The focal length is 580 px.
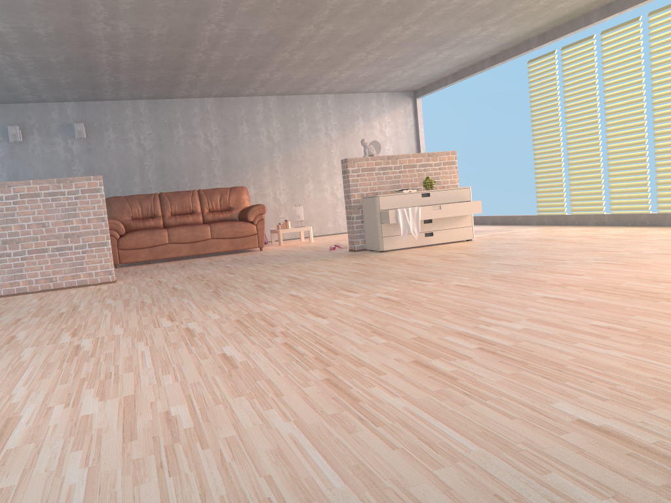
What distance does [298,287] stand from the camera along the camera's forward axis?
4.19 m

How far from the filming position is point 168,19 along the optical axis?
556 centimetres

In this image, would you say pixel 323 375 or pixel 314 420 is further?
pixel 323 375

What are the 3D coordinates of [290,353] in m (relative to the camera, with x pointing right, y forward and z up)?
(-0.18, 2.33, -0.41)

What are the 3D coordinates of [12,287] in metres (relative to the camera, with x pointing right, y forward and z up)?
(-3.01, 5.42, -0.33)

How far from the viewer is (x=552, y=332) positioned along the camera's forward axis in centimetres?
227

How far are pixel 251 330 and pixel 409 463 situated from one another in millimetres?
1673

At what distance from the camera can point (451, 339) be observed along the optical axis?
2.31m

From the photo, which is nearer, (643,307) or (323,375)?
(323,375)

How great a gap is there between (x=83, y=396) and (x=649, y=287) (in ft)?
8.78

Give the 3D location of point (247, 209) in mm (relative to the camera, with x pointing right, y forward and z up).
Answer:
(-1246, 8213, 588)

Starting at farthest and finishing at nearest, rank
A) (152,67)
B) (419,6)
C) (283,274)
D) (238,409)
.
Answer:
(152,67)
(419,6)
(283,274)
(238,409)

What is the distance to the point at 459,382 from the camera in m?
1.79

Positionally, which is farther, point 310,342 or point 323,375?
point 310,342

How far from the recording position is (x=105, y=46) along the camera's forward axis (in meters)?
6.21

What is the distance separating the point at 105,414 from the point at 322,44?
5968mm

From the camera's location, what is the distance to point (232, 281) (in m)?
4.88

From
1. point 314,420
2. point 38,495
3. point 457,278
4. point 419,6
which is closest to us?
point 38,495

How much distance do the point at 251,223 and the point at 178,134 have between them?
2320 millimetres

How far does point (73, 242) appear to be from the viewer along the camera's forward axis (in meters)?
5.57

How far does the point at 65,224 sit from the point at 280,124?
5063 mm

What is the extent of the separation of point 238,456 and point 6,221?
493 centimetres

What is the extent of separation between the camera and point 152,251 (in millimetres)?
7652
